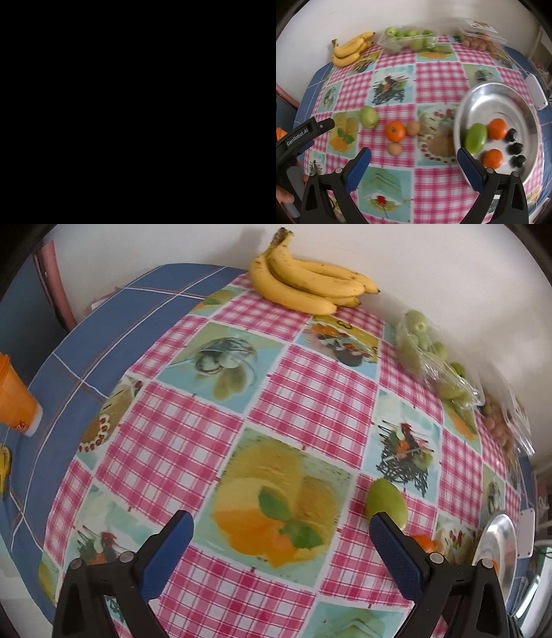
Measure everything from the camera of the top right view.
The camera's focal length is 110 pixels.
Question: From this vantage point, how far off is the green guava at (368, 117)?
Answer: roughly 0.186 metres

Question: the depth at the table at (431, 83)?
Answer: roughly 0.230 metres

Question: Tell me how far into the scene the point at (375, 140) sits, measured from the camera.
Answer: roughly 0.202 metres

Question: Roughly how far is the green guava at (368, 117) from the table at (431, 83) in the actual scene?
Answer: roughly 0.154 metres

